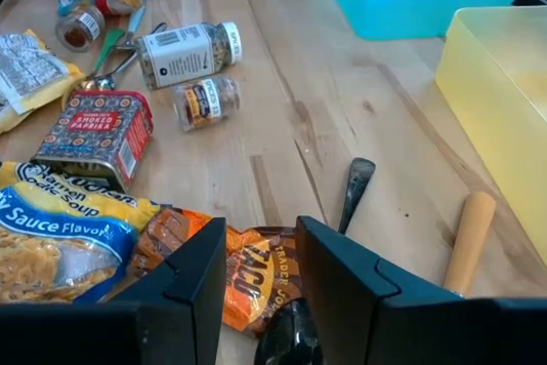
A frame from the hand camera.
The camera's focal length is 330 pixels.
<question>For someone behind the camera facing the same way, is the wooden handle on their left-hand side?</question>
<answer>No</answer>
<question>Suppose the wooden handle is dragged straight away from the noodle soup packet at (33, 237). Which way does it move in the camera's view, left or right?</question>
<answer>Right</answer>
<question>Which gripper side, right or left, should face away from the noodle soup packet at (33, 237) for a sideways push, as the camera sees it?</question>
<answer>Right</answer>
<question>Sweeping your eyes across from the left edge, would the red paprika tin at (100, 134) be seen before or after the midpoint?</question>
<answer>Before</answer>
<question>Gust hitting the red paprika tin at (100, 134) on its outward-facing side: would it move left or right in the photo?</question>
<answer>Right</answer>
